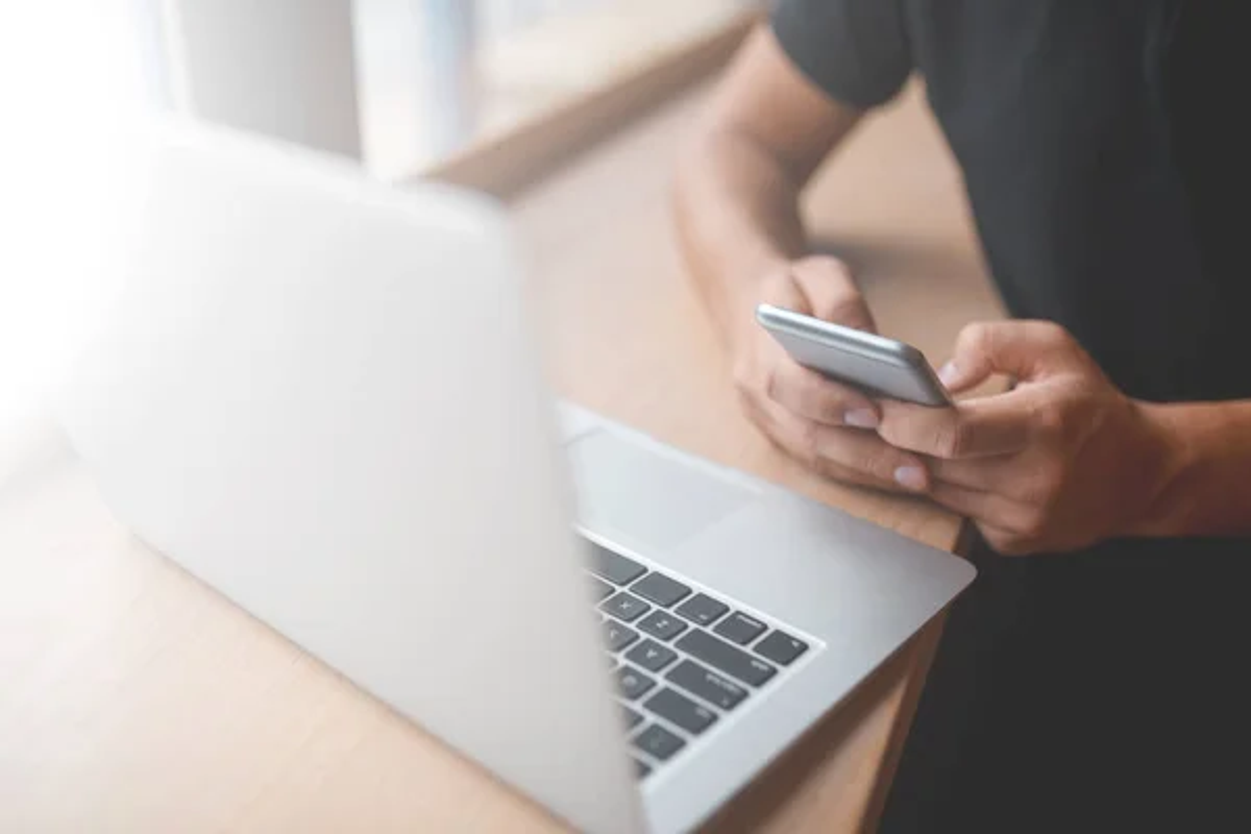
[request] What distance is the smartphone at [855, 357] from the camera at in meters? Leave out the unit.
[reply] 0.98
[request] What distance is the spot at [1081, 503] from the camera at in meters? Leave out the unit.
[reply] 1.06
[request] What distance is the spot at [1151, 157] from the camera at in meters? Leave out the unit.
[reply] 1.26
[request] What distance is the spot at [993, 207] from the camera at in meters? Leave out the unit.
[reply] 1.34
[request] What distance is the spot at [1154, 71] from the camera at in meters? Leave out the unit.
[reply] 1.23
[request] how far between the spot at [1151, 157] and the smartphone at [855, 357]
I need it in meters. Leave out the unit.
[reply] 0.40
